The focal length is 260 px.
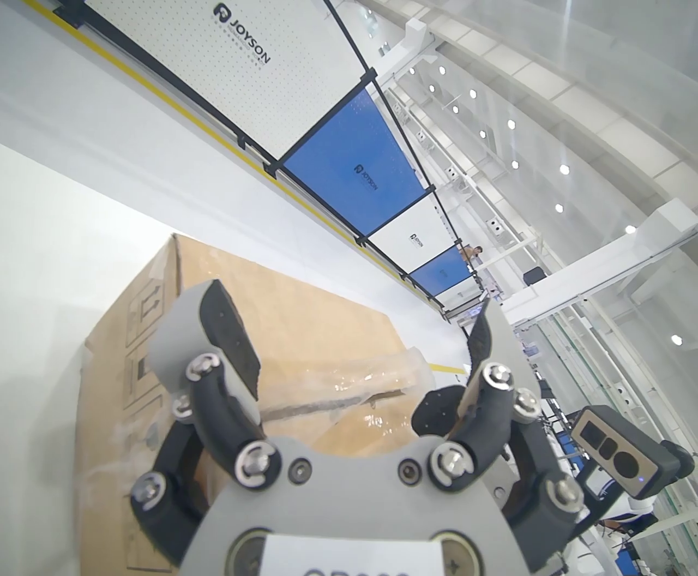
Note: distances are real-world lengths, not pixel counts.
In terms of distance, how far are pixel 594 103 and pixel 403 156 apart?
4.255m

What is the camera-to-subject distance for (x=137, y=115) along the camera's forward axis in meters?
1.331

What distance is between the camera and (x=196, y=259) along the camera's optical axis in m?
0.161

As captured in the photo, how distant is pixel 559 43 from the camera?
3891 mm

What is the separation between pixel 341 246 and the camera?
111.16 inches

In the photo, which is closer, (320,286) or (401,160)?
(320,286)

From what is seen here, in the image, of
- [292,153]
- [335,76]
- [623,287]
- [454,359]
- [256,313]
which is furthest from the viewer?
[623,287]

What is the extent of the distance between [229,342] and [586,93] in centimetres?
662.4

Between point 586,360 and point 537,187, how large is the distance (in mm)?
4106

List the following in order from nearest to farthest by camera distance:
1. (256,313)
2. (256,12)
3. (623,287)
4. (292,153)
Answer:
(256,313) < (256,12) < (292,153) < (623,287)

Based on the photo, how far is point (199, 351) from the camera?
0.267 ft

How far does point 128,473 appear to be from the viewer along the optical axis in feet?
0.395

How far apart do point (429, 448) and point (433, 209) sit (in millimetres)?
3514

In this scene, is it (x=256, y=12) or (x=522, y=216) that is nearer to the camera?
(x=256, y=12)

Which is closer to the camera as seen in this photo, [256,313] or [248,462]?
[248,462]

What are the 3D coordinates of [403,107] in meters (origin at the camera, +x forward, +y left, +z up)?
(6.542, -1.197, 4.632)

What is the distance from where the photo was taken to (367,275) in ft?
10.008

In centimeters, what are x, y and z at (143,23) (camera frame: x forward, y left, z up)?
(134.8, 125.3, 155.0)

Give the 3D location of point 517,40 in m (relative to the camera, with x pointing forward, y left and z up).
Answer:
(4.503, -3.024, 4.683)

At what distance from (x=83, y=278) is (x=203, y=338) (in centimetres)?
27.4

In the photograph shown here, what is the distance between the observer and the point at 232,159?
189.8 centimetres

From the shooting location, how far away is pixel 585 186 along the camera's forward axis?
15.538 ft

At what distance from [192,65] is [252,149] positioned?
0.694 metres
